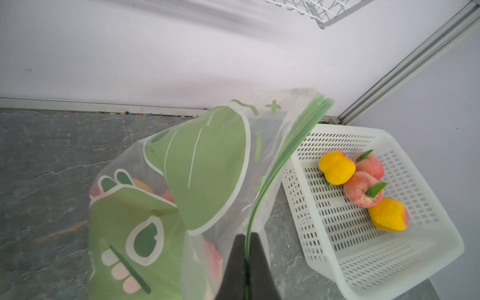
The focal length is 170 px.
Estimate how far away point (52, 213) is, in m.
0.23
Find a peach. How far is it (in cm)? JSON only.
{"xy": [357, 186], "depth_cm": 36.9}
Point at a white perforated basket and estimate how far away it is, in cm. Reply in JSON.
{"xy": [377, 263], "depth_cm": 29.2}
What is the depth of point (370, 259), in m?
0.31
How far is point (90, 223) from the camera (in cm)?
22.3
